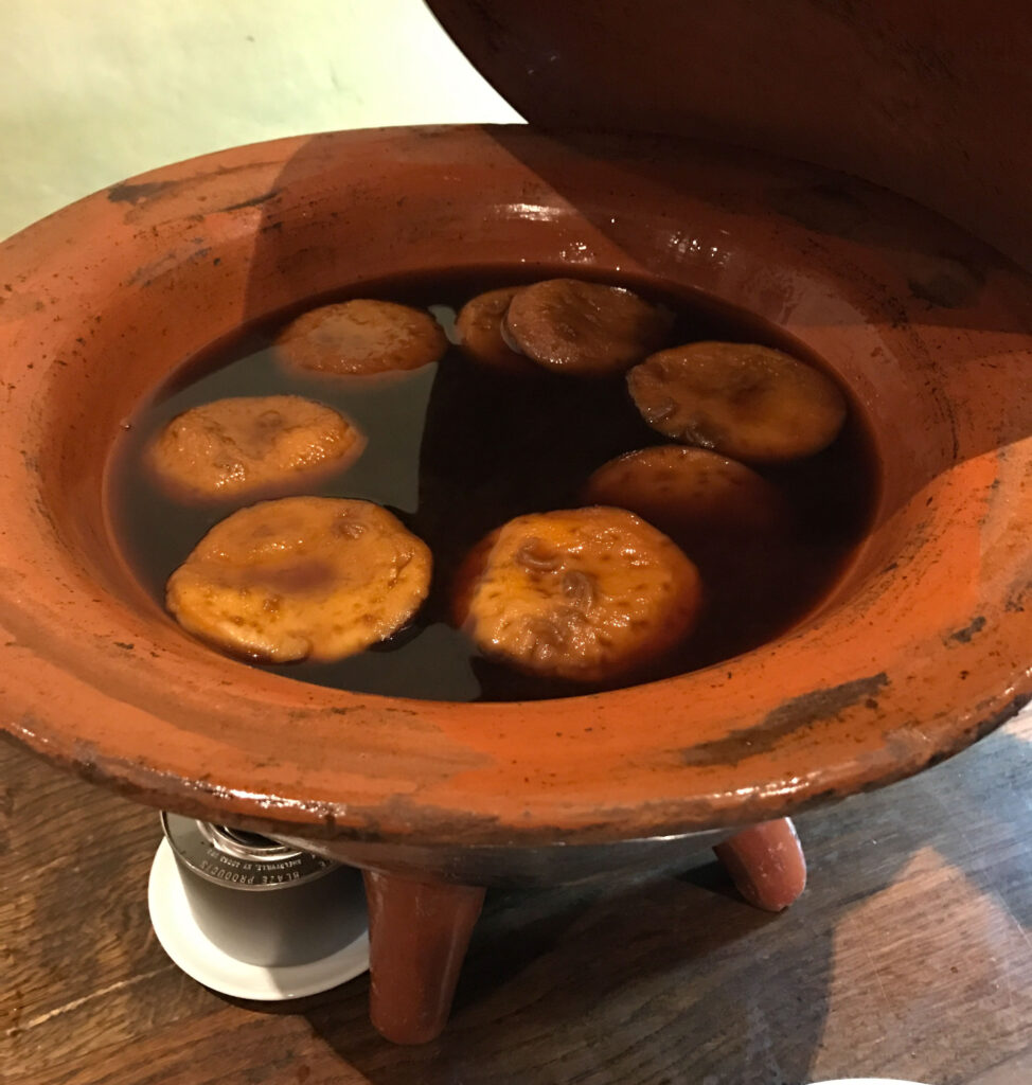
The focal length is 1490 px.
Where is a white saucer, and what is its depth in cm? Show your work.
Position in the image: (226, 965)
Edge pixels: (147, 905), (337, 985)
Apparent size = √((337 - 147)² + (985 - 905)²) = 206 px
Actual size ≈ 9.2 cm
Depth = focal length × actual size / apparent size = 1490 × 9.2 / 206 = 66.5 cm
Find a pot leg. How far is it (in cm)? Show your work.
Position in the image: (414, 950)
Edge pixels: (404, 1042), (423, 882)
Apparent size = √((423 - 404)² + (1042 - 882)²) = 161 px
Actual size ≈ 6.6 cm
Depth = focal length × actual size / apparent size = 1490 × 6.6 / 161 = 61.1 cm
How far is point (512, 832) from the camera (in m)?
0.43
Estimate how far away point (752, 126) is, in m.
0.71
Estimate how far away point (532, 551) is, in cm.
56.9
